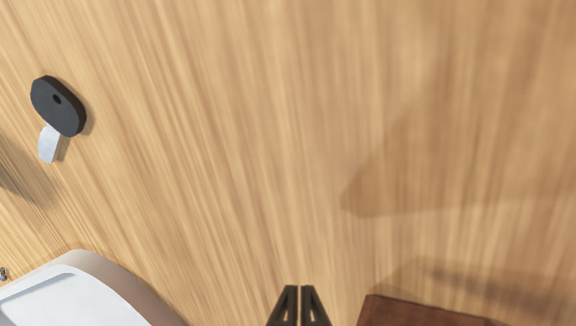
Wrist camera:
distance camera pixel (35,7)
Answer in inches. 4.6 inches
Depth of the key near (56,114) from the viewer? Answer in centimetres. 14.0 centimetres
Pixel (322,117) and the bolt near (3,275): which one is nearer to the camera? pixel (322,117)
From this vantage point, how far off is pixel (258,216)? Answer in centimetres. 12.9 centimetres
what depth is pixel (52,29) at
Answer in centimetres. 12.0 centimetres
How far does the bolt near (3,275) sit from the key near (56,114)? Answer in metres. 0.233 metres
